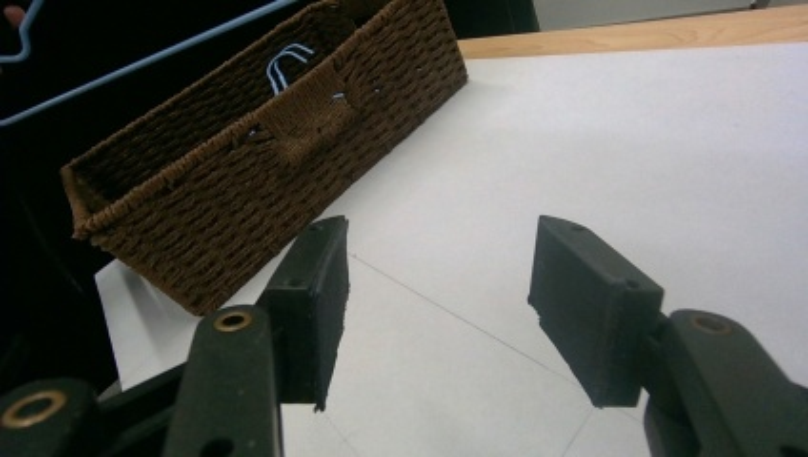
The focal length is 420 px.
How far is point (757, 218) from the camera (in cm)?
21.0
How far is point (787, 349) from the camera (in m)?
0.17
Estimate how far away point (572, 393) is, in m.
0.19
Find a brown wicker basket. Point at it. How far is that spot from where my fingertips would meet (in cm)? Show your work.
Where the fingertips would meet: at (435, 251), depth ~ 11.2 cm
Brown wicker basket: at (201, 187), depth ~ 32.2 cm
Ahead = object depth - fingertip depth = 32.2 - 11.2 = 21.0 cm
Right of the fingertips ~ -16.6 cm
Down from the fingertips ~ -3.8 cm
Straight-line distance = sqrt(ahead**2 + right**2 + down**2) = sqrt(21.0**2 + (-16.6)**2 + (-3.8)**2) = 27.0 cm
